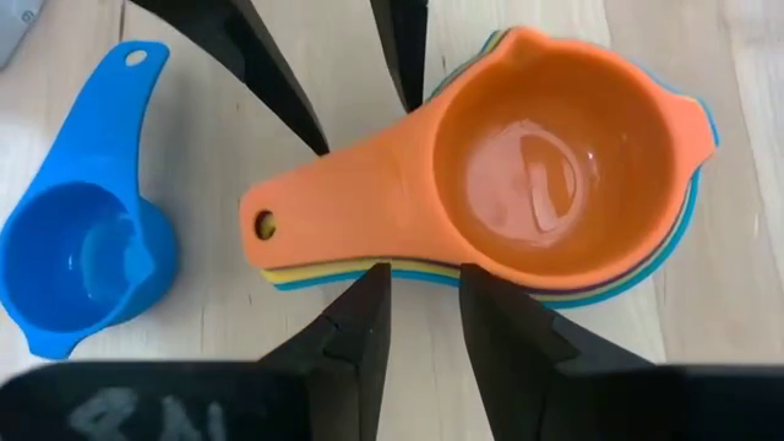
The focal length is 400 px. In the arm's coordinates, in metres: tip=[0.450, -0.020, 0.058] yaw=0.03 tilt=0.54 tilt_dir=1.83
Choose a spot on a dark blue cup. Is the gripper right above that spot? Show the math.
Dark blue cup: pixel (85, 265)
Spot straight below the gripper: (430, 286)
Error right in the image ≈ -0.160 m
Error up in the image ≈ 0.009 m
Image right, in the arm's axes = (cos(yaw), sin(yaw)) = (cos(0.03), sin(0.03)) = (1.000, 0.030)
Image up, in the arm's axes = (-sin(yaw), cos(yaw)) = (-0.030, 1.000)
Move = error right × image right + error up × image up = -0.160 × (1.000, 0.030) + 0.009 × (-0.030, 1.000) = (-0.160, 0.004) m
Goal = tip + move = (0.450, -0.020) + (-0.160, 0.004) = (0.290, -0.016) m
Length of the move = √((-0.160)² + 0.004²) = 0.160 m
Lined up (within 0.02 m)? 0.160 ≥ 0.02, so no
